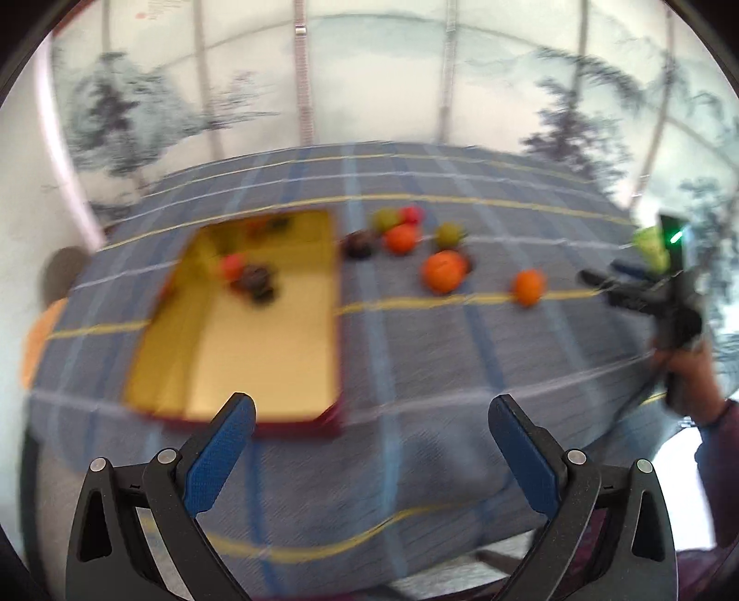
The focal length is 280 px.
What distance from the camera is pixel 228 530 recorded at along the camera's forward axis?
14.5 centimetres

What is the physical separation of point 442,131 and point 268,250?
90.3cm

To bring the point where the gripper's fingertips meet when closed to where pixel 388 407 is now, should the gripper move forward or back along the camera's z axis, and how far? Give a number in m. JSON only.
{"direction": "forward", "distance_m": 0.081}

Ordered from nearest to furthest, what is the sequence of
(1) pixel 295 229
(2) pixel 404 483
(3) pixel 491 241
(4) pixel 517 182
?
(2) pixel 404 483 → (1) pixel 295 229 → (3) pixel 491 241 → (4) pixel 517 182

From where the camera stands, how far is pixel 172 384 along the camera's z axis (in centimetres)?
21.5

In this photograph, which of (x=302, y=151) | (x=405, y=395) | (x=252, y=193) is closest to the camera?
(x=405, y=395)

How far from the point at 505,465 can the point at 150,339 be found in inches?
12.37

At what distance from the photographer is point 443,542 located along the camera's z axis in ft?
0.470

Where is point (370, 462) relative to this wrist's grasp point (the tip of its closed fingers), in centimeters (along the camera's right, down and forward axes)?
(0.0, 7.2, 5.3)

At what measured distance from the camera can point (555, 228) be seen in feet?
1.298

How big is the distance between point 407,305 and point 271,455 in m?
0.185

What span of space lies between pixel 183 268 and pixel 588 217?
70.3cm

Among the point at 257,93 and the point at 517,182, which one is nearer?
the point at 517,182

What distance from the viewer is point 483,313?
0.274 metres

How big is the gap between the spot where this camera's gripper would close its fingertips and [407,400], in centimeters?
9.6

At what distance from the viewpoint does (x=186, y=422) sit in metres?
0.162

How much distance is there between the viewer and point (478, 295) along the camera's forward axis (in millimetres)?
289

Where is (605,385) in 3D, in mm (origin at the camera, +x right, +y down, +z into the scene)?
(244, 75, 213)

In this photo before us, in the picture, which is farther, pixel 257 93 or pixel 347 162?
pixel 257 93

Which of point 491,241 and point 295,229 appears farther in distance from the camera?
point 491,241

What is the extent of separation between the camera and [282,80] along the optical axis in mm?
708

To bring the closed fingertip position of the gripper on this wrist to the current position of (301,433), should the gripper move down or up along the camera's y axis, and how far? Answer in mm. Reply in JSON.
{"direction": "down", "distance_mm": 49}

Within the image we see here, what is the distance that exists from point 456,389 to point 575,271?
10.74 inches

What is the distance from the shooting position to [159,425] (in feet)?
0.619

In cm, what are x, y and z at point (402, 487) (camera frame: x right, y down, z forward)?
(2.2, 12.2, 17.1)

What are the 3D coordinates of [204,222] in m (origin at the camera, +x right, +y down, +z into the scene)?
(-0.275, -0.149, 0.394)

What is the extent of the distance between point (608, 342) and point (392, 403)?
10.56 inches
